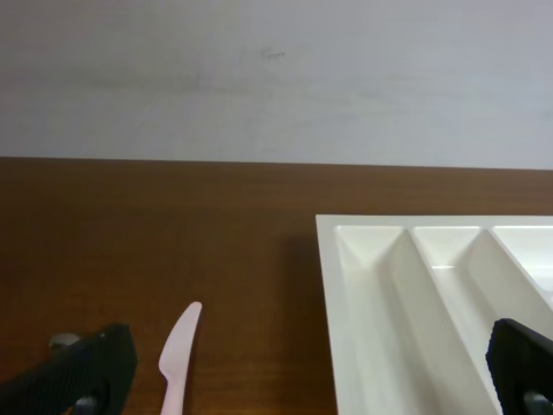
Q: What depth does the camera see the point at (347, 286) at? (Unit: inches) Answer in JSON.
A: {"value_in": 14.1}
Q: How far is the point at (110, 353) from me, looking through this camera? (Unit: inches) Answer in JSON.
A: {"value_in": 3.5}
Q: Where along the depth axis is the point at (139, 278), counting from the camera? (Unit: inches) Answer in JSON.
A: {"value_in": 14.7}
Q: Could you estimate how far the point at (550, 118) is from the camera? (Unit: inches) Answer in JSON.
A: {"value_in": 22.0}
Q: Depth to the point at (258, 259), please. (Unit: inches) Answer in JSON.
A: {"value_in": 15.5}
Q: camera to the point at (61, 168) distance pls
(Unit: inches) Answer in JSON.
A: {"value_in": 23.3}
Q: Find the depth of the point at (429, 156). (Unit: inches) Answer in JSON.
A: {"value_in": 23.6}
